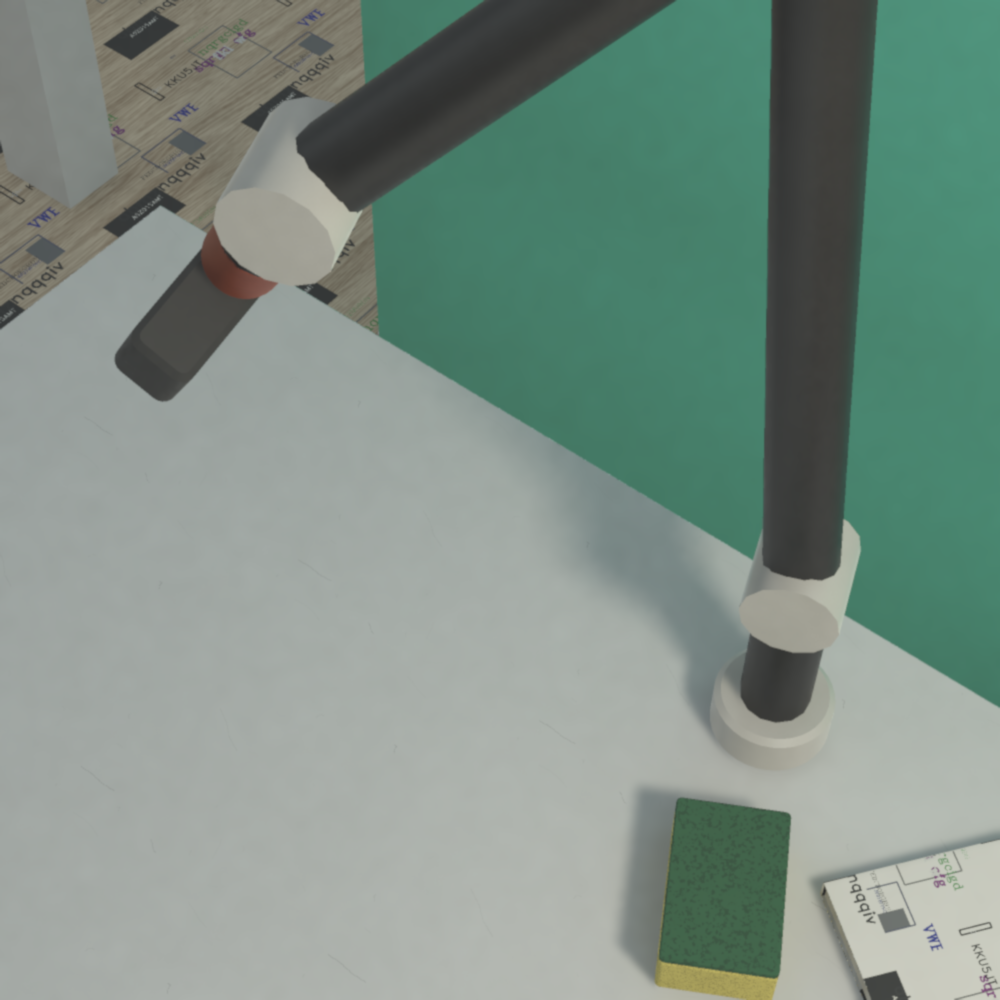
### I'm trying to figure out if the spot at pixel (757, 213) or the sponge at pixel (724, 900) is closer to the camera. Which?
The sponge at pixel (724, 900).

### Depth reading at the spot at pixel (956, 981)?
About 3.7 ft.

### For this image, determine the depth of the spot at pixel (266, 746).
About 4.1 ft.

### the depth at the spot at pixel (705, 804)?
About 3.9 ft.

